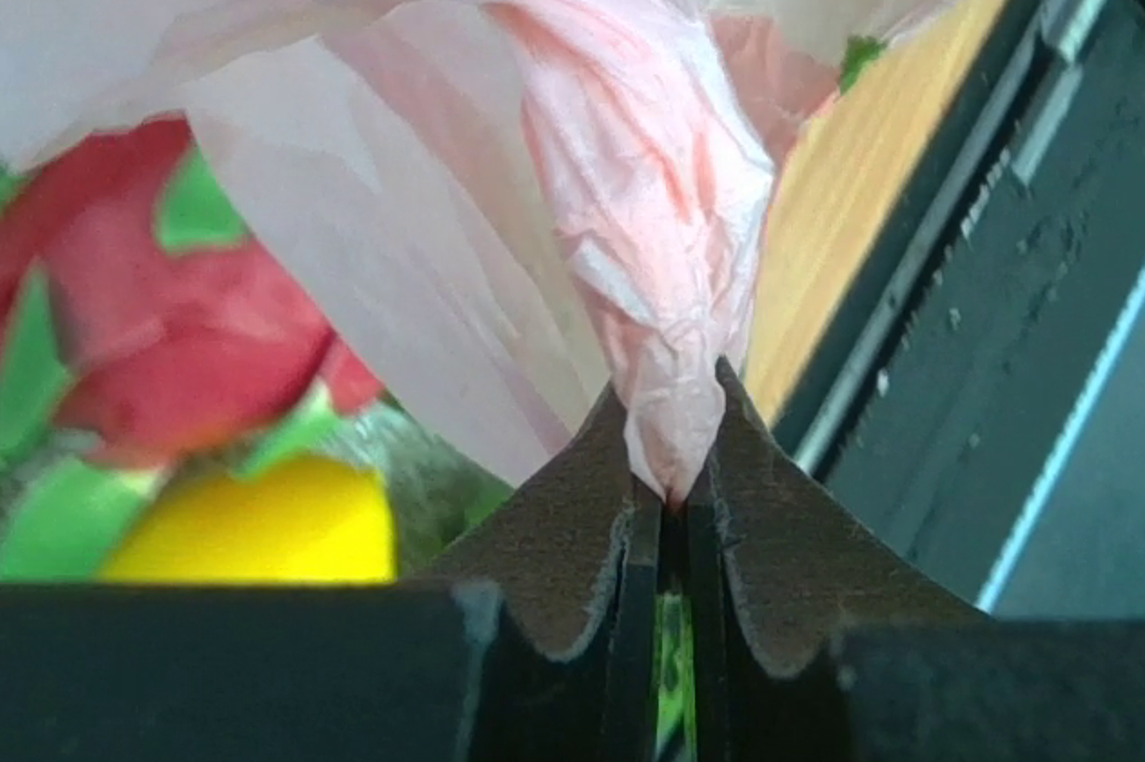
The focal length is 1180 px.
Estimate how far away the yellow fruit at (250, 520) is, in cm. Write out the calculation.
True span: about 5.7 cm
Edges: (138, 520), (391, 520)
Span in pixels = 391 - 138 = 253 px
Depth = focal length * true span / span in pixels = 1180 * 5.7 / 253 = 26.6 cm
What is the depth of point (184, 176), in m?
0.215
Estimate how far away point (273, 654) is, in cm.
3.2
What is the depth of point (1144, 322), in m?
0.558
